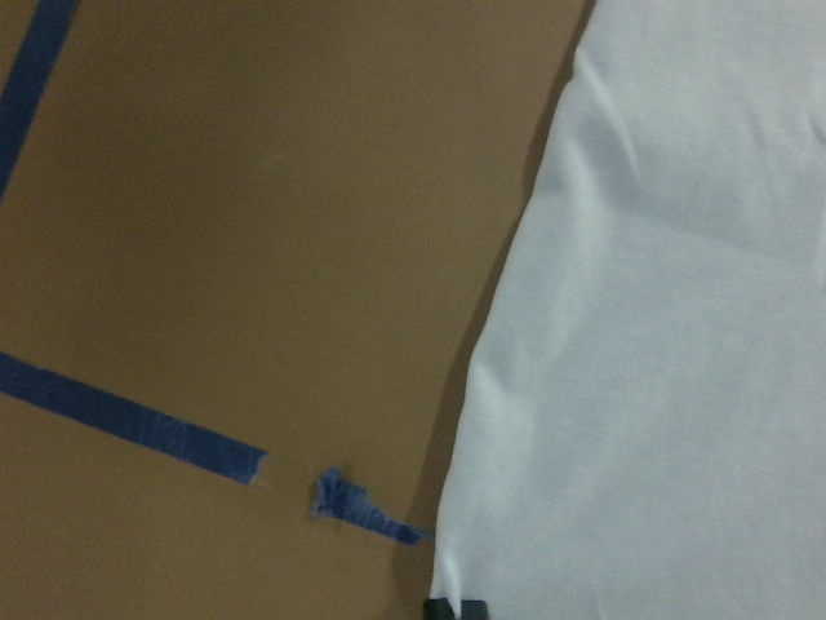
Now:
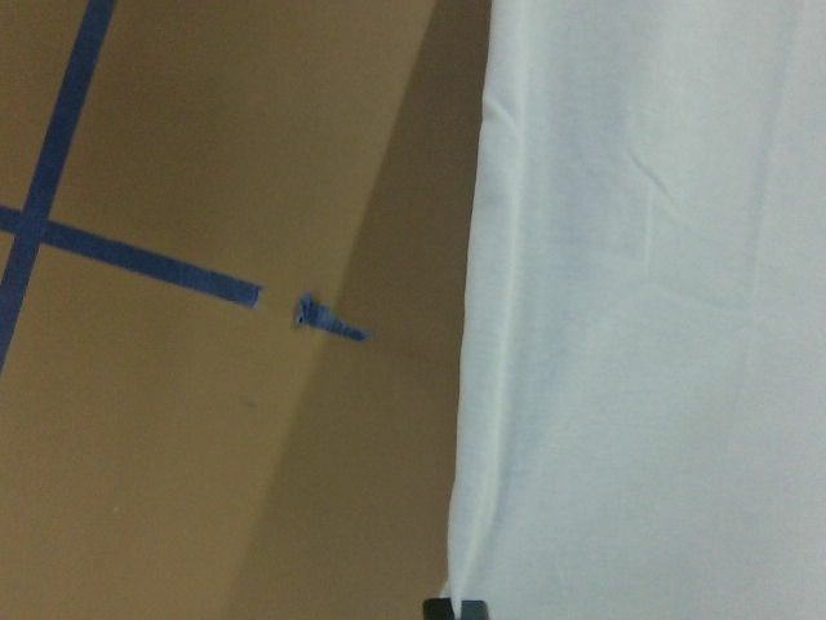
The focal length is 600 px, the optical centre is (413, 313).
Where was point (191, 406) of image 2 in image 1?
out of view
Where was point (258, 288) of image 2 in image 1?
[258, 454]
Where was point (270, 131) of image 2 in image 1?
[292, 216]
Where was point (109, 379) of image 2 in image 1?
[24, 580]
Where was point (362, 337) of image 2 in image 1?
[413, 539]
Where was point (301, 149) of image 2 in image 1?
[337, 244]
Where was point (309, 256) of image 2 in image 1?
[338, 408]
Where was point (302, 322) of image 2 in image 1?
[323, 510]
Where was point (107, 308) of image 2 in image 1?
[30, 472]
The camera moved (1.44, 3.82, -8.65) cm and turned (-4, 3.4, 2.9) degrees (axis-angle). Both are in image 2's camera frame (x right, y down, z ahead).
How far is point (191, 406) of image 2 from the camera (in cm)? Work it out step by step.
Match in image 1: out of view, so can't triangulate
Depth ≈ 24.5 cm
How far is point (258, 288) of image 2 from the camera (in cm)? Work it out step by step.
Match in image 1: (258, 454)
Lens distortion: small
Without the rotation = (258, 454) rotated by (4, -3.4, -2.9) degrees = (228, 421)
Parallax in y = 421 - 288 = 133 px
Pixels from centre = 421 - 313 = 108 px
Depth = (focal length × move down - pixels from centre × move ahead) / parallax = (600 × 3.82 - 108 × (-8.65)) / 133 = (2292 - (-934.2)) / 133 = 3226.2 / 133 = 24.3 cm
